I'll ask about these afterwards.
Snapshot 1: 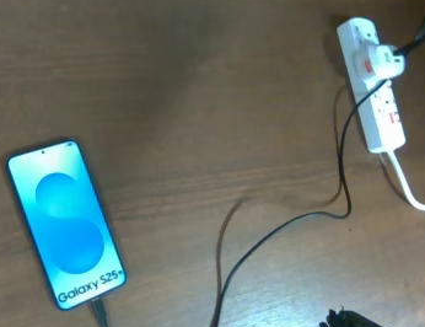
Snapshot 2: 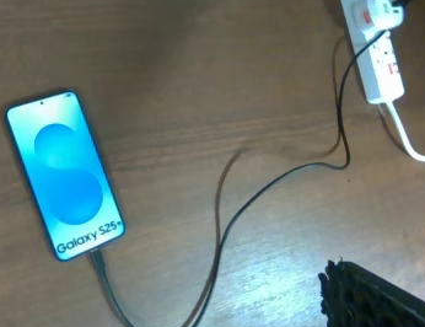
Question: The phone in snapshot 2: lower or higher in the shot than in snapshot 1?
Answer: higher

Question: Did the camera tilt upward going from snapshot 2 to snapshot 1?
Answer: yes

